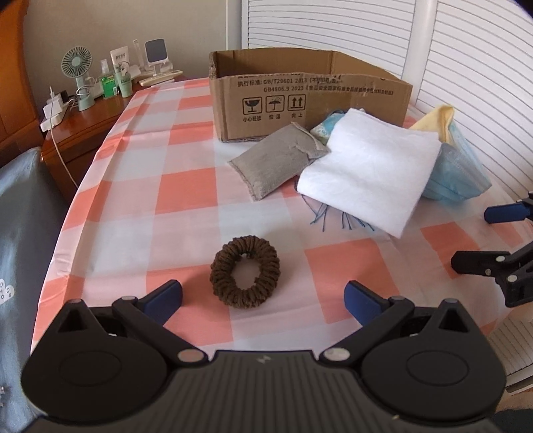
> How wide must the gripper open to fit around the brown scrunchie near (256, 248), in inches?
1.6 inches.
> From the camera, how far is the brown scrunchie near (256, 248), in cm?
15.8 centimetres.
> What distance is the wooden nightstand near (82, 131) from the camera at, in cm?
45.2 centimetres.
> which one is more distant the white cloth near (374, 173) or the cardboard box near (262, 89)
The cardboard box.
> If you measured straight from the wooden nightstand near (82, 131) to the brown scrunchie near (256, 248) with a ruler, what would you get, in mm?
577 millimetres.
